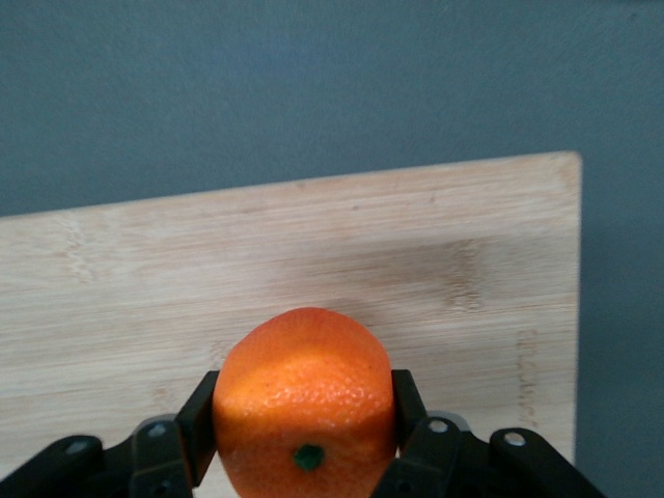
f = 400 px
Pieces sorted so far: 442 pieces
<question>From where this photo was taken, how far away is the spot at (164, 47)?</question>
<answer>0.182 metres</answer>
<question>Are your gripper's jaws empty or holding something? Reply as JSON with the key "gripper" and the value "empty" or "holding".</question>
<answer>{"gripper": "holding"}</answer>
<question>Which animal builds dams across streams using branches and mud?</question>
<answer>Beavers build dams across streams using branches and mud.</answer>
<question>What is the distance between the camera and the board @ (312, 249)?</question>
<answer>0.190 metres</answer>
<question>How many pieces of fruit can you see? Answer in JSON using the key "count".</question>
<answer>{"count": 1}</answer>
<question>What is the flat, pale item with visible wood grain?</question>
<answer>A wooden board</answer>
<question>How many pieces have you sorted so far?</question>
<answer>I have sorted 442 pieces so far.</answer>
